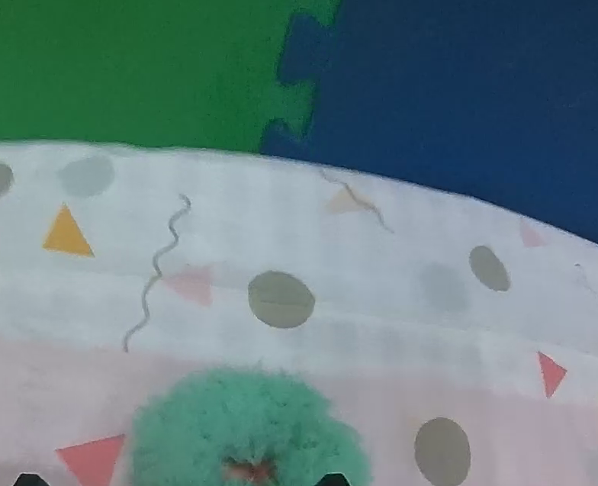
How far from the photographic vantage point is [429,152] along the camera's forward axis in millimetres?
300

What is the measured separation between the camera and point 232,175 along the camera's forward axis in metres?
0.261

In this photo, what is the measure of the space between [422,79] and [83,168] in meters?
0.201

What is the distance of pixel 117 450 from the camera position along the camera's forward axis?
0.496 ft

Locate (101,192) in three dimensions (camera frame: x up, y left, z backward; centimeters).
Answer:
(3.0, 10.1, -23.1)

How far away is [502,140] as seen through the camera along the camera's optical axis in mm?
293

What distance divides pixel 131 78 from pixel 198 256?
11.2cm

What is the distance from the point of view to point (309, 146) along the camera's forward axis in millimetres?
298

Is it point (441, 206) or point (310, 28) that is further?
point (441, 206)

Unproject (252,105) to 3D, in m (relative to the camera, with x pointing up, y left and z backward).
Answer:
(0.082, 0.024, -0.273)

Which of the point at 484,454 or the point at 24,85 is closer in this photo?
the point at 484,454

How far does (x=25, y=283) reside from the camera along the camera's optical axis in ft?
0.609

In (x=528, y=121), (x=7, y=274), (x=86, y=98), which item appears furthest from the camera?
(x=528, y=121)

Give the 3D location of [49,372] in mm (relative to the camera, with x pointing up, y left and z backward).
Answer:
(-49, 99, -163)

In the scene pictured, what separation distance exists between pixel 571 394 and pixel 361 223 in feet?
0.530

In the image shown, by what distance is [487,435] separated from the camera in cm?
20.3

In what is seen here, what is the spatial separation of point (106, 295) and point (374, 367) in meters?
0.125

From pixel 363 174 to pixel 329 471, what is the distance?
0.637ft

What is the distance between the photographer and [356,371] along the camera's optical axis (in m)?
0.203

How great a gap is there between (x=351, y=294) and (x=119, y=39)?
17.9 centimetres

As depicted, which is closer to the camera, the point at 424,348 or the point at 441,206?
the point at 424,348

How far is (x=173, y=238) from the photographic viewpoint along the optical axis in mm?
223

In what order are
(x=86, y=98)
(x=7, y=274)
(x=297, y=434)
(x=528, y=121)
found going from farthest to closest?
(x=528, y=121) > (x=86, y=98) > (x=7, y=274) > (x=297, y=434)
